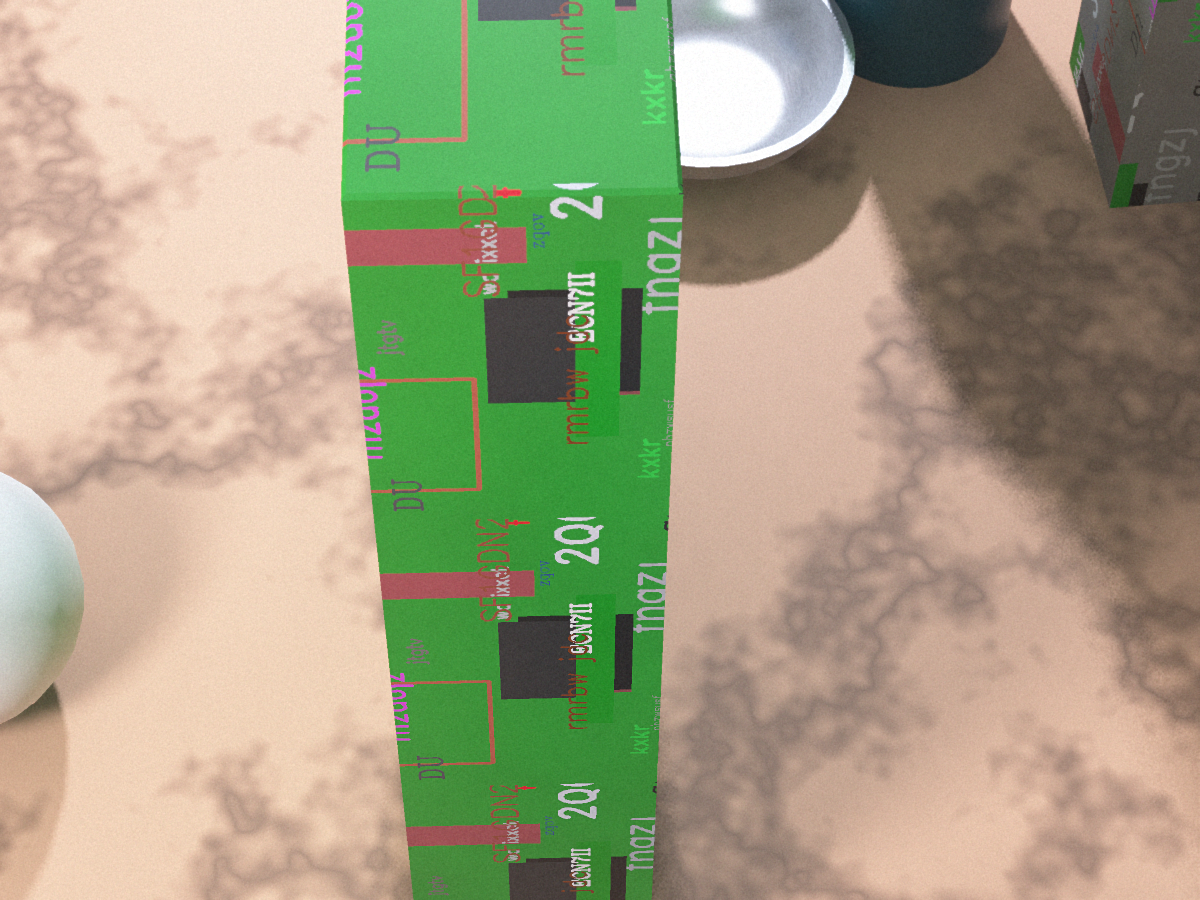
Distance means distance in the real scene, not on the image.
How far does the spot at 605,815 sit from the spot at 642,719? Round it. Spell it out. Four centimetres
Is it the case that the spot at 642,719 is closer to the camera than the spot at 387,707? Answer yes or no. Yes
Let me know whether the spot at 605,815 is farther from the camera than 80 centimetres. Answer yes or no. No
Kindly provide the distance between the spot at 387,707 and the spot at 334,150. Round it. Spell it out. Nineteen centimetres
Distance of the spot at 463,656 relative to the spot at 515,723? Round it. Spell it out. Three centimetres
